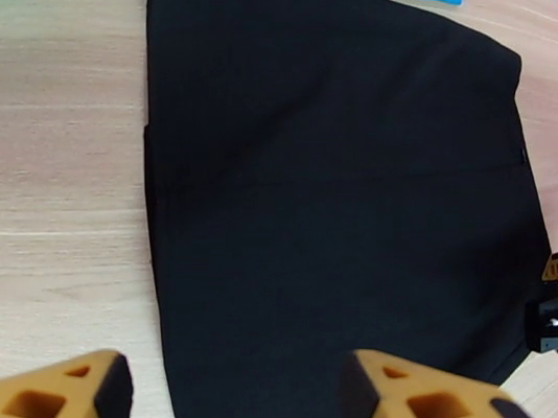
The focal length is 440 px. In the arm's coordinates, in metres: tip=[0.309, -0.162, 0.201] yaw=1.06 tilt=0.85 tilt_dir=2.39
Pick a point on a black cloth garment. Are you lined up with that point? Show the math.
Black cloth garment: pixel (343, 201)
Going straight down, the gripper lands at: (154, 326)
Error right in the picture ≈ 0.135 m
Error up in the picture ≈ 0.091 m
Picture right, in the arm's axes = (cos(yaw), sin(yaw)) = (cos(1.06), sin(1.06)) = (0.489, 0.872)
Picture up, in the arm's axes = (-sin(yaw), cos(yaw)) = (-0.872, 0.489)
Move = error right · picture right + error up · picture up = 0.135 · (0.489, 0.872) + 0.091 · (-0.872, 0.489) = (-0.013, 0.162) m
Target = tip + move = (0.309, -0.162) + (-0.013, 0.162) = (0.296, 0.000) m
Distance to move = √((-0.013)² + 0.162²) = 0.163 m
Lined up (within 0.02 m)? 0.163 ≥ 0.02, so no
